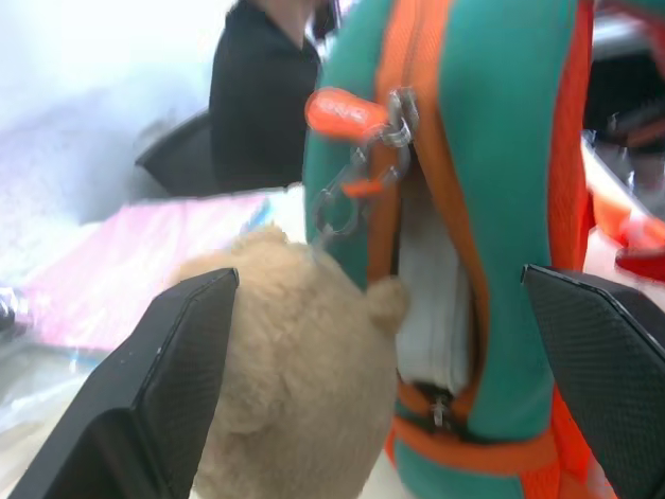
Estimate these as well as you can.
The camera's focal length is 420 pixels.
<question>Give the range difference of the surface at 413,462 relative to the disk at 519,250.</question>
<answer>no disk in view</answer>
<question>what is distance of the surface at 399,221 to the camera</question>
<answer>around 13.6 centimeters</answer>
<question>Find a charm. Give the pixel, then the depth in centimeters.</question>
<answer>291,375, 9.4 centimeters</answer>
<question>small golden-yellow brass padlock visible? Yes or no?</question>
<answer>no</answer>
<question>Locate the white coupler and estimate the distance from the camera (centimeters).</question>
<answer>can't see any white coupler</answer>
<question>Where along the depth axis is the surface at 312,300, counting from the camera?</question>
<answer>around 10.5 centimeters</answer>
